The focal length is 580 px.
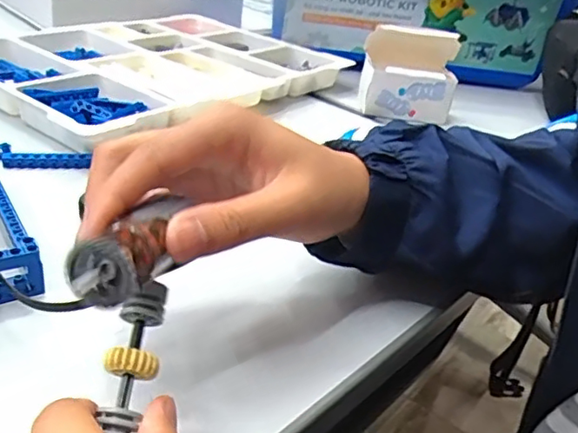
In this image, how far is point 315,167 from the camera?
10.29 inches

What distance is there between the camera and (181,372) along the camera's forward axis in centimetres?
26.5

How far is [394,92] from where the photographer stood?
600 mm

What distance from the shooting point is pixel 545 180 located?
337 millimetres

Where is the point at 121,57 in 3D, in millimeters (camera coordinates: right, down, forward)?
(-170, -161, 581)

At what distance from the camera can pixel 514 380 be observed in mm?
746

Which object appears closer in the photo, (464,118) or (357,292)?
(357,292)

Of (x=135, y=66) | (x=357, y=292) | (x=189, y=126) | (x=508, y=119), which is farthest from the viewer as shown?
(x=508, y=119)

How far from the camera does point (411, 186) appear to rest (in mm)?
302

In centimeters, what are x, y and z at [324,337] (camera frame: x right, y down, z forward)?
(1.8, 6.3, 30.4)

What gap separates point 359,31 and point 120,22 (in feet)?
0.965

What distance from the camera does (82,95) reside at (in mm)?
472

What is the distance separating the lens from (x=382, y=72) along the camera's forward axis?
59.1cm

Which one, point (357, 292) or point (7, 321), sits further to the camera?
point (357, 292)

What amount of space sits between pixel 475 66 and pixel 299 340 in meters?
0.568

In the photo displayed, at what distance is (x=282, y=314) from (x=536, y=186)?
160mm

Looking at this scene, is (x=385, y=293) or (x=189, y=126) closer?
(x=189, y=126)

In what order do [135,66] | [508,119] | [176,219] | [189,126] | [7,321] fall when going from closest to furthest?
[176,219] → [189,126] → [7,321] → [135,66] → [508,119]

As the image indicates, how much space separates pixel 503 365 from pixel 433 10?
0.445 m

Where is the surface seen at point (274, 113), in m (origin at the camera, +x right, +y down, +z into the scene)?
(-0.016, -0.105, 0.595)

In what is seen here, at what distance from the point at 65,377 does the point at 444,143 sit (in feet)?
0.771

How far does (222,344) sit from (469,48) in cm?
59.0

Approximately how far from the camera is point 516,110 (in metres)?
0.782
